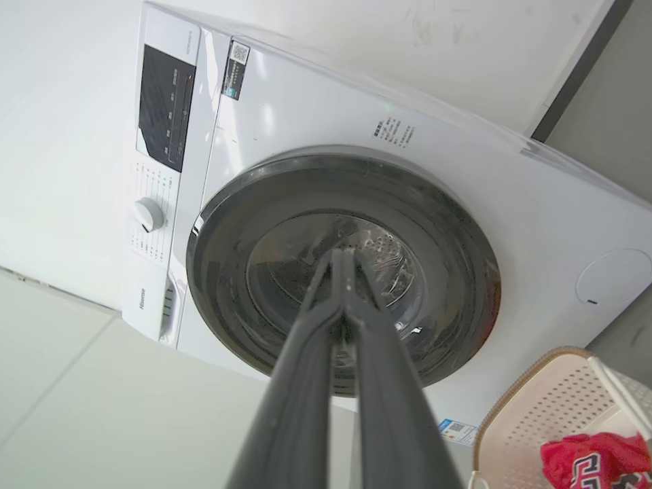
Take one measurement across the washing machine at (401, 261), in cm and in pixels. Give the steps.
Actual size ≈ 81.3 cm
Edges: (129, 152), (592, 338)
Apparent size = √((592 - 129)² + (338 - 152)²) = 499 px
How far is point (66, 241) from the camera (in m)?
1.241
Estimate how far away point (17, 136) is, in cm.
109.4
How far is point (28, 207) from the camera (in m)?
1.189
